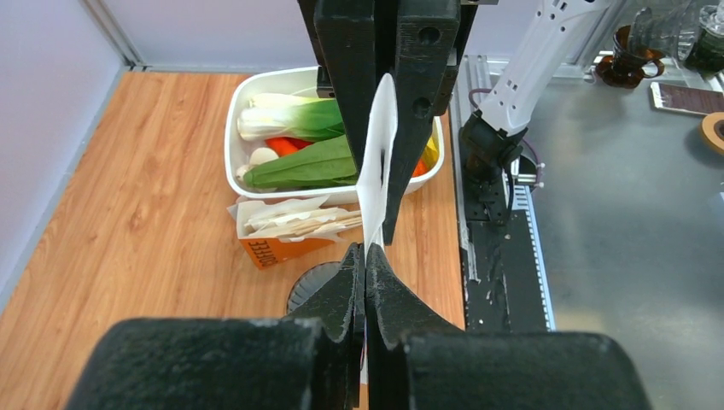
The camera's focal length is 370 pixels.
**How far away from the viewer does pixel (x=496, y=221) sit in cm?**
62.1

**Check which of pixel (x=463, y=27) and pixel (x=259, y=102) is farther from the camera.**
pixel (x=259, y=102)

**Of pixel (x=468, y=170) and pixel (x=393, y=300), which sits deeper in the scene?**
pixel (x=468, y=170)

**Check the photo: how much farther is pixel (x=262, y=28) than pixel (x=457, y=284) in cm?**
20.4

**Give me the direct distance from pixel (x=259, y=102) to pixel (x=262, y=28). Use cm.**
22.3

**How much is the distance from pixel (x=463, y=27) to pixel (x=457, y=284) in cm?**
46.9

